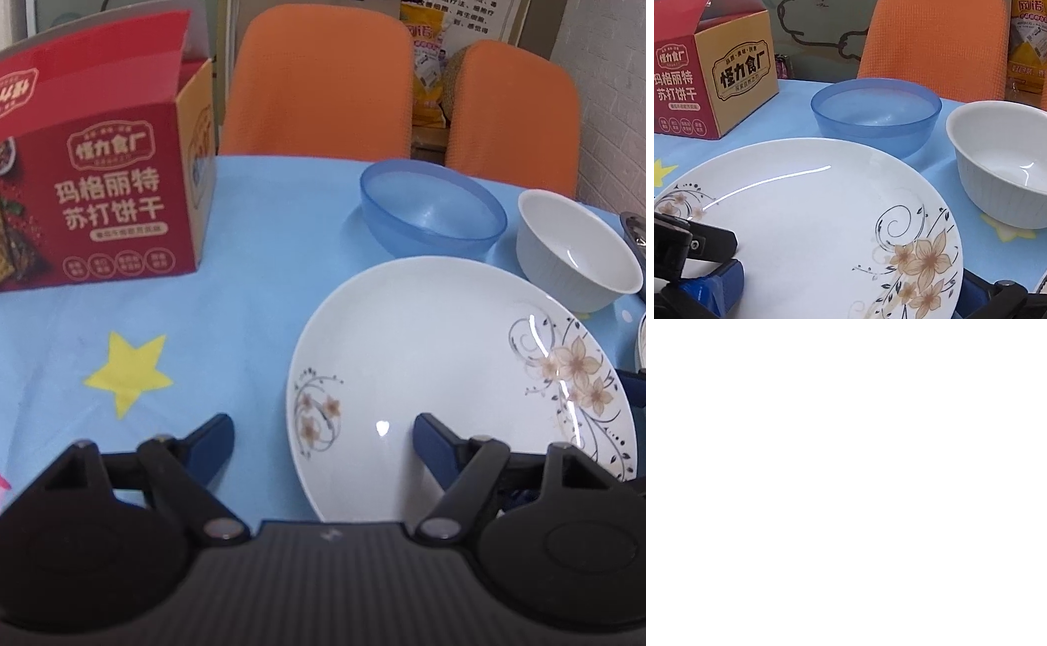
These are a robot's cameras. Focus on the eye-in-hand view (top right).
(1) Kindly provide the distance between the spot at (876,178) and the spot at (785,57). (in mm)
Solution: 1472 millimeters
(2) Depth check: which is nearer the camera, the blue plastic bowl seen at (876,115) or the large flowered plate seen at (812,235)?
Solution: the large flowered plate
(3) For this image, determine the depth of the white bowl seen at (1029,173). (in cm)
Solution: 21.4 centimeters
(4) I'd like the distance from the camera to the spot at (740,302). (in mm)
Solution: 129 millimeters
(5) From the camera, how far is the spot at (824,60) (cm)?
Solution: 148.4 centimeters
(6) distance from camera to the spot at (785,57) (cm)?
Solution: 150.3 centimeters
